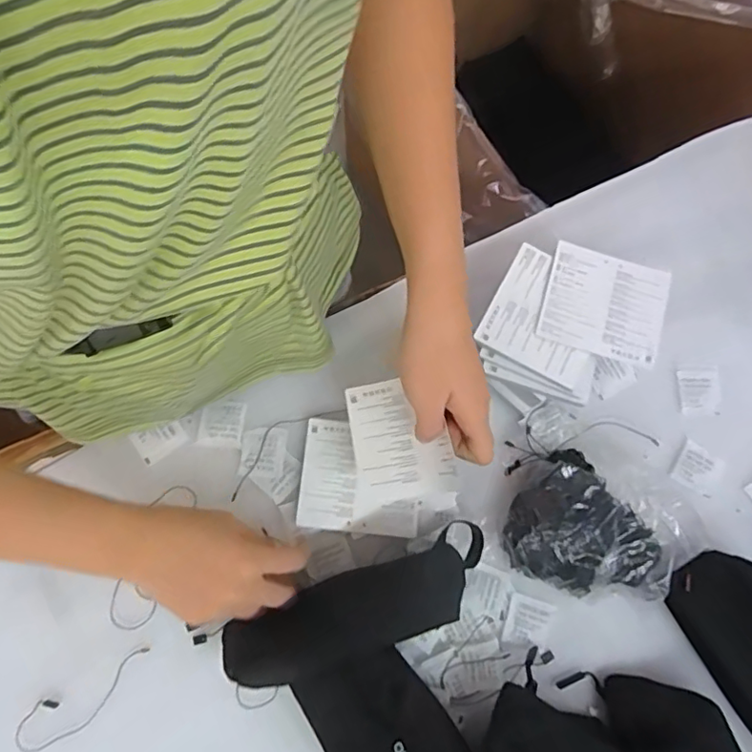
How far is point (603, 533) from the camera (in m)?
0.425
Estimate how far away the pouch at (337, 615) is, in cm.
43.6
